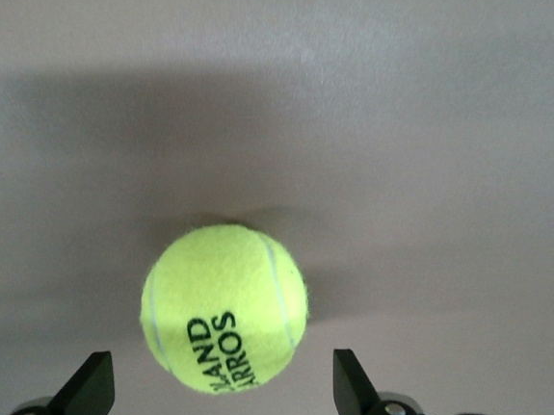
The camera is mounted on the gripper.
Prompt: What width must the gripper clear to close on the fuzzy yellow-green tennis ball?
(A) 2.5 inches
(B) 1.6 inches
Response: (A) 2.5 inches

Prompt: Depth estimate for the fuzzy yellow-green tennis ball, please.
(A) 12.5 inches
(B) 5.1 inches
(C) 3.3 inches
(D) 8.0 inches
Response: (B) 5.1 inches

